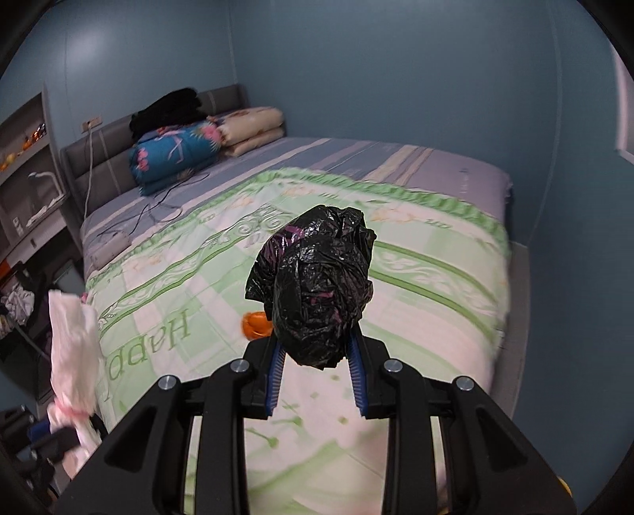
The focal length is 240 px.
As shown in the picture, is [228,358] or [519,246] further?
[519,246]

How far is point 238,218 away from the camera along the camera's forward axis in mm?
726

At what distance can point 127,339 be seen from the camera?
37.5 centimetres

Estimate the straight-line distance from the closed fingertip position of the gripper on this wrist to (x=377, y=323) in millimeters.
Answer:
259

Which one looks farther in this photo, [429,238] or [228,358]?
[429,238]

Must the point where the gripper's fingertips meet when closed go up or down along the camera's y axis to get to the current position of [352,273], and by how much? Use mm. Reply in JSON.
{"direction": "up", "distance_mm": 30}

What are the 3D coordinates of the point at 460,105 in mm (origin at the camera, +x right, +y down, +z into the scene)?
(834, -879, 1030)

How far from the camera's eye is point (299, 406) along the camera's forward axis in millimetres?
276

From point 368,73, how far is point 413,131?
502 millimetres

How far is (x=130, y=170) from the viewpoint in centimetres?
141.6

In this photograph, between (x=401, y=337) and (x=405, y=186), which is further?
(x=405, y=186)

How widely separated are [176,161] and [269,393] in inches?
62.34

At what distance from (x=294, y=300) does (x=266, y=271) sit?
0.034 meters

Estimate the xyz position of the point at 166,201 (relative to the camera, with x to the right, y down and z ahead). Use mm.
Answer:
(-811, -301, 1114)

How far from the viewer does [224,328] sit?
404 mm

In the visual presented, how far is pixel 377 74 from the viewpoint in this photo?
1.222m

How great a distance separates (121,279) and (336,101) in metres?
1.713

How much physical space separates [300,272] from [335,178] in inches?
35.40

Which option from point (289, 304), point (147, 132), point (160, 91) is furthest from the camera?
point (160, 91)

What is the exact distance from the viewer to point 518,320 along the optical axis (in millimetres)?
806

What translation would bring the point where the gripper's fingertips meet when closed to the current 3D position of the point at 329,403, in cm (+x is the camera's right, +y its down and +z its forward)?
(1.6, 15.0, 14.3)

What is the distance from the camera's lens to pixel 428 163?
41.86 inches

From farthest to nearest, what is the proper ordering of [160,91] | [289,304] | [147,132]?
[160,91]
[147,132]
[289,304]

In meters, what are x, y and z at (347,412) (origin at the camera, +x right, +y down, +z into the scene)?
(0.038, 0.193, 0.257)

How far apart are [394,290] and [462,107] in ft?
4.342

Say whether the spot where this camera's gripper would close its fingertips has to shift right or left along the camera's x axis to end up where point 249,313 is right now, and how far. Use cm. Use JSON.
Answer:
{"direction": "left", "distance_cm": 11.4}

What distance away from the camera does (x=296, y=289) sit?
9.2cm
